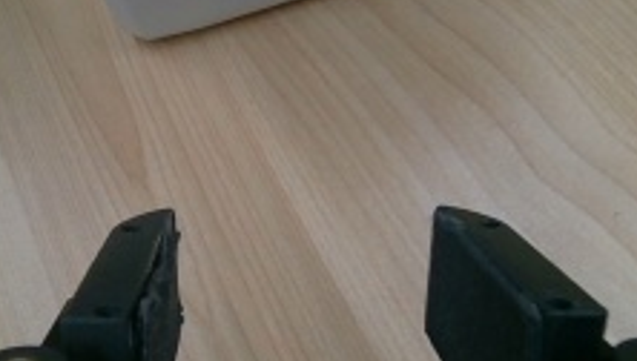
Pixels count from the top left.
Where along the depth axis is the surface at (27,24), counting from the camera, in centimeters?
The camera is 22.4 centimeters from the surface at (27,24).
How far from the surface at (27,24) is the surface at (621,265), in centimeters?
approx 21.3 centimeters
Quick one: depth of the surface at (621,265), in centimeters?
Approximately 18.1 centimeters.
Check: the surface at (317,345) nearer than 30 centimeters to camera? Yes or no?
yes
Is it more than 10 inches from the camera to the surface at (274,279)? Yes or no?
no
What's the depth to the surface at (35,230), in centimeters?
Close to 18.9 centimeters.
